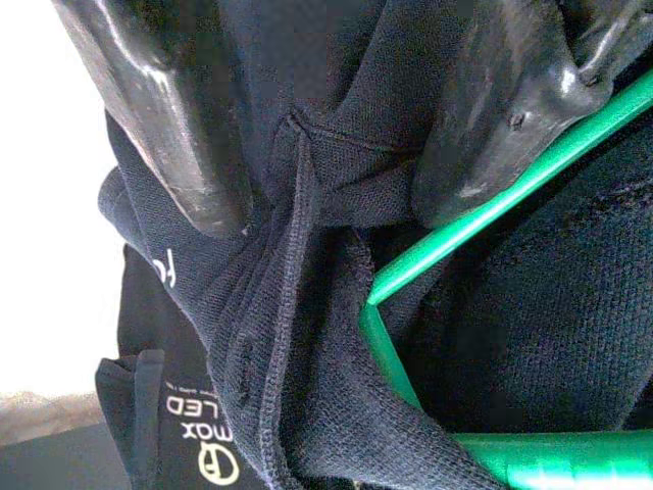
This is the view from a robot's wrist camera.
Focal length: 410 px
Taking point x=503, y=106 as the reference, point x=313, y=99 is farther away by 4.2 centimeters.
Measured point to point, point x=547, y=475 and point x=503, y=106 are 6.2 centimeters apart.
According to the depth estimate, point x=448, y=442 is 7.4 centimeters from the camera.
